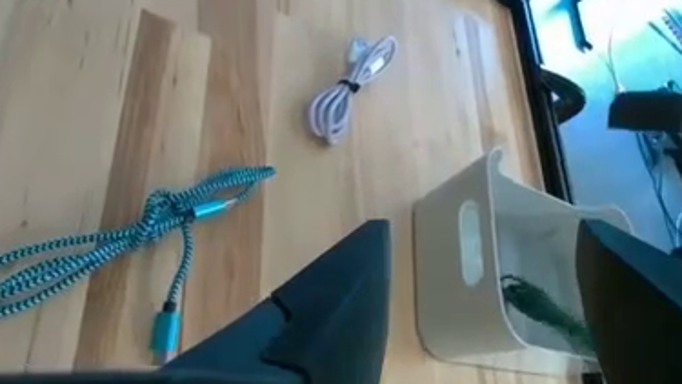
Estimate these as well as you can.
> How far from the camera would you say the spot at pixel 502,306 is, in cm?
34.8
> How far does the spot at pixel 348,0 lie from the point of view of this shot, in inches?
19.3
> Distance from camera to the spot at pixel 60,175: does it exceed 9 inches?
Yes.
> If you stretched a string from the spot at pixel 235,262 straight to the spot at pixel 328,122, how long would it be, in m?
0.120
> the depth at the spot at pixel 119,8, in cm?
35.6
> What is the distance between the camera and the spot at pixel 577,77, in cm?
284.8
